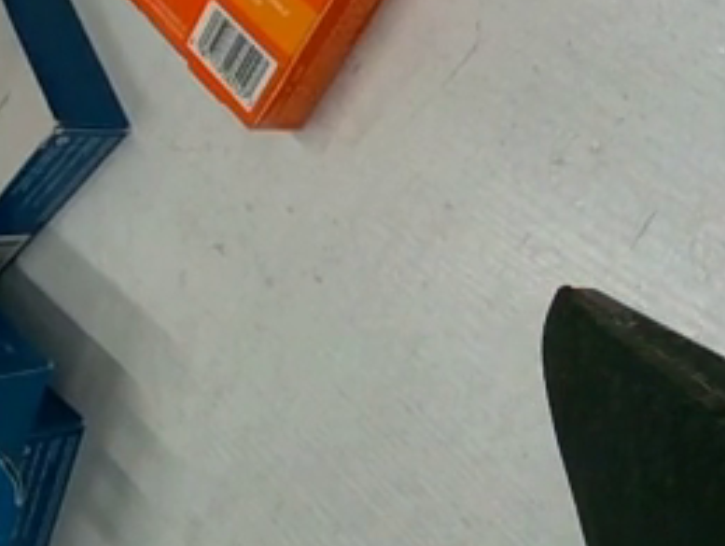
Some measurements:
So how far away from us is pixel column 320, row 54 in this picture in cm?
31.8
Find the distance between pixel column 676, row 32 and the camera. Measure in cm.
27.2
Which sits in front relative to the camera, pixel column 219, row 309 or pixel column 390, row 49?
pixel column 390, row 49
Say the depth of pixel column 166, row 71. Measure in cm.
37.8
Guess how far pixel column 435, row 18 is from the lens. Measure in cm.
31.1
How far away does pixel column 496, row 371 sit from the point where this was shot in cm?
30.8
